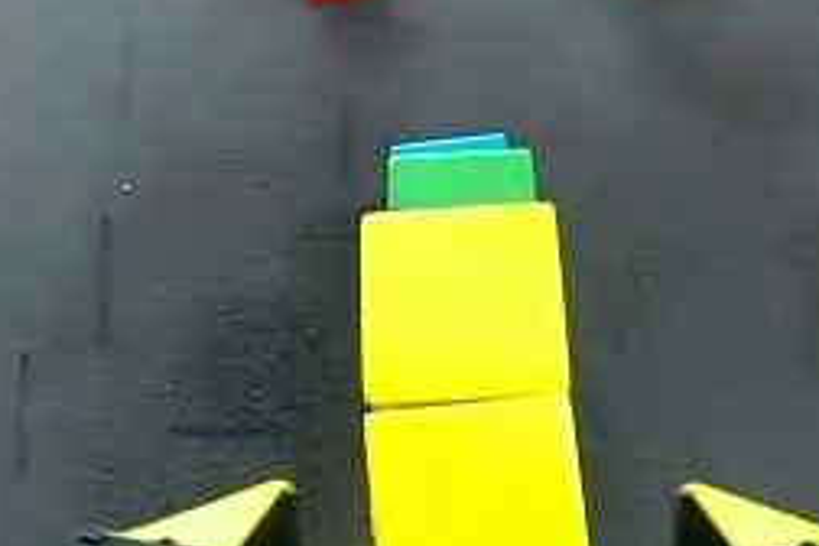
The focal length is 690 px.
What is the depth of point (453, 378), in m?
0.098
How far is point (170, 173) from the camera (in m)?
0.209
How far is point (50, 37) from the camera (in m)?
0.232
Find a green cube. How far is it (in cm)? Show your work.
Location: (469, 177)
Edges: (387, 182), (533, 174)
Apparent span = sqrt((533 - 387)^2 + (182 - 174)^2) = 146 px
Real span ≈ 3.0 cm
Depth = focal length * real span / apparent span = 690 * 3.0 / 146 = 14.2 cm
